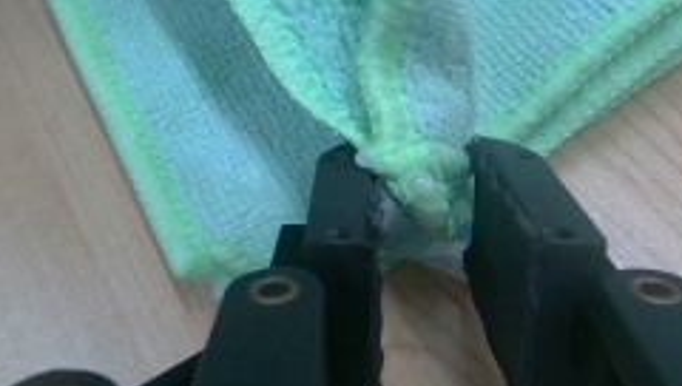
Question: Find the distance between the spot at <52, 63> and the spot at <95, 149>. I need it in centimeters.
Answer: roughly 3.1 centimeters

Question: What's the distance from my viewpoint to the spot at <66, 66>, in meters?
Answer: That's 0.157 meters.

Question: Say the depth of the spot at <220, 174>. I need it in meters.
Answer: The depth is 0.112 meters.

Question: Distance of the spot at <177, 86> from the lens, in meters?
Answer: The camera is 0.127 meters from the spot at <177, 86>.

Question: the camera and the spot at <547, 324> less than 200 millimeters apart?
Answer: Yep

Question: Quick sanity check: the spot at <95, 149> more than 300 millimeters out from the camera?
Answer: Nope

